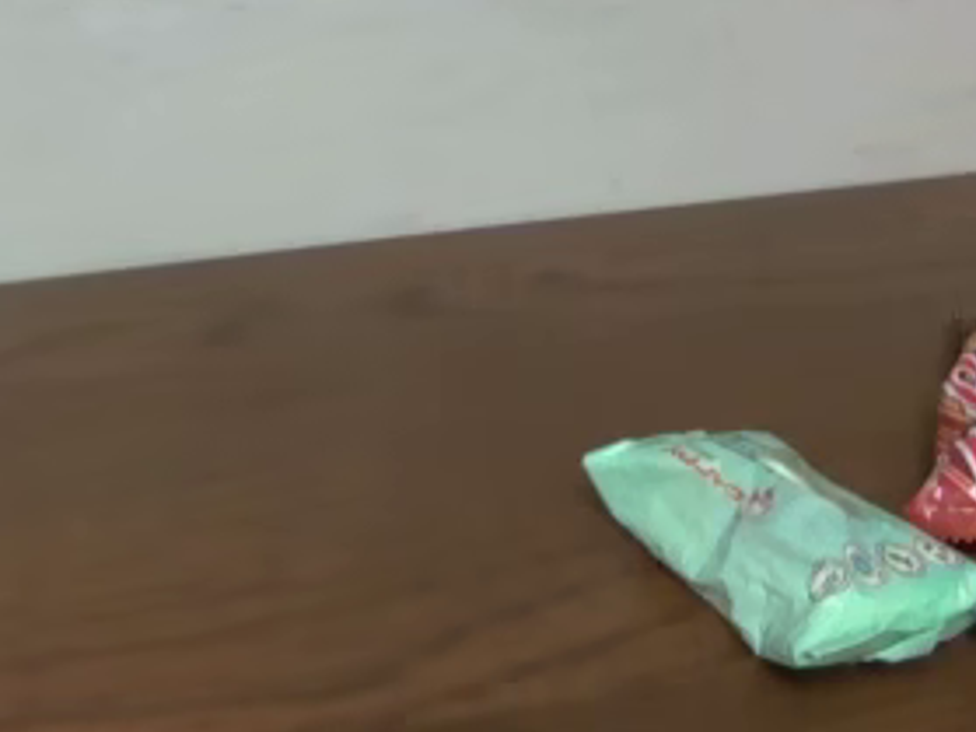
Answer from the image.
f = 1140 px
Query: Which side of the image is free of the green packet near 837,590, left or right?
Result: left
Query: Pulling the green packet near 837,590 to centre it in the picture: is the trailing edge its left or right side?
Result: right
